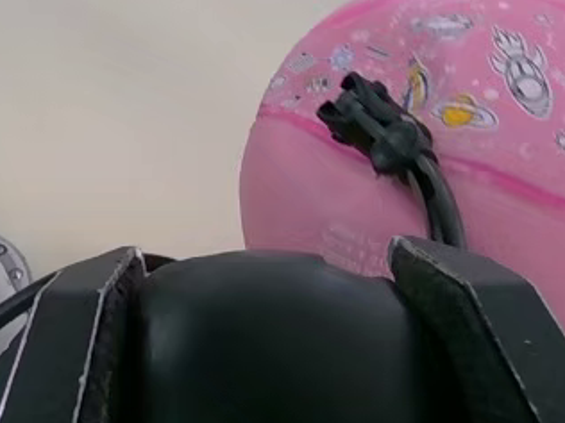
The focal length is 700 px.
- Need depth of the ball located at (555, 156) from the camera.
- about 8.5 in
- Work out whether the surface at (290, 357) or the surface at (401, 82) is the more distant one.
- the surface at (401, 82)
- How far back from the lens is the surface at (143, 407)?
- about 2.7 in
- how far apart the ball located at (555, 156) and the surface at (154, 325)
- about 6.8 in
